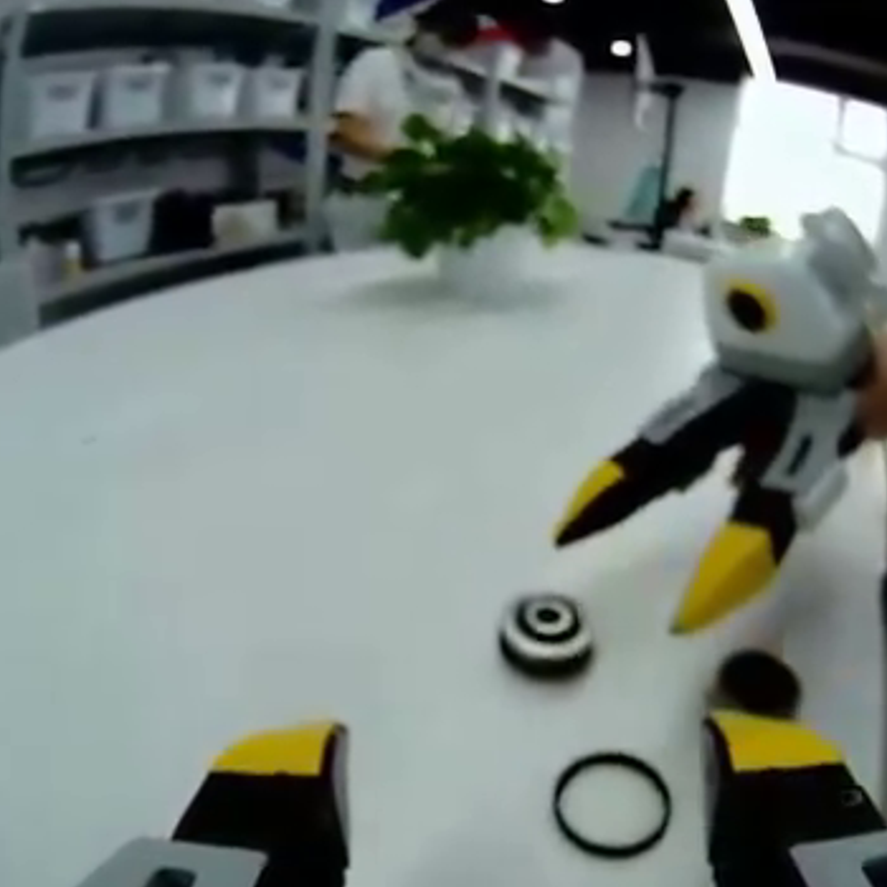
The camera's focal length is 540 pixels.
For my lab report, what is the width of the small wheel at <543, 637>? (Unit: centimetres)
3.9
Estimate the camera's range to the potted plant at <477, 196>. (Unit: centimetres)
72.3
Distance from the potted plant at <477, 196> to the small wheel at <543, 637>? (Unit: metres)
0.698
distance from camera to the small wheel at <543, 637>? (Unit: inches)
8.8
